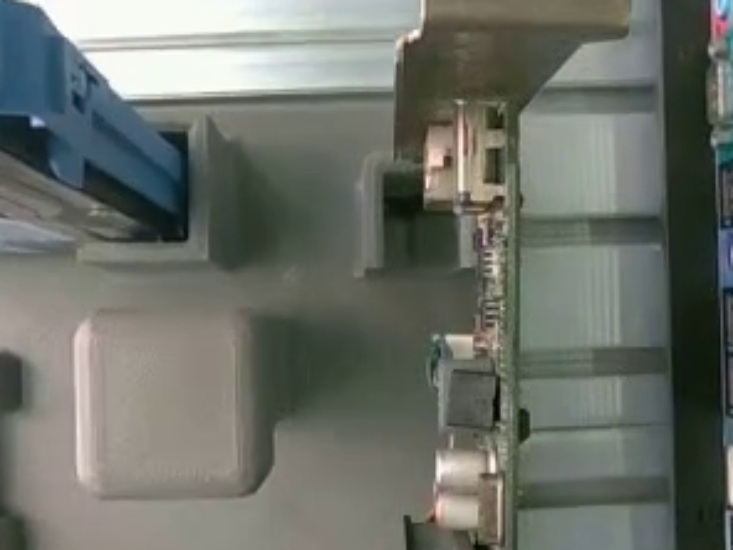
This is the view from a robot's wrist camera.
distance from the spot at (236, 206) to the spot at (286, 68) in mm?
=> ~45 millimeters
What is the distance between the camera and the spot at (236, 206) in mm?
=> That's 290 millimeters.
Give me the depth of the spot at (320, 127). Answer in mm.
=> About 295 millimeters from the camera.
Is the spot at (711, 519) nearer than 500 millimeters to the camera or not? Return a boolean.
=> true
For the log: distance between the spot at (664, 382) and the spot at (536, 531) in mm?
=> ~60 millimeters
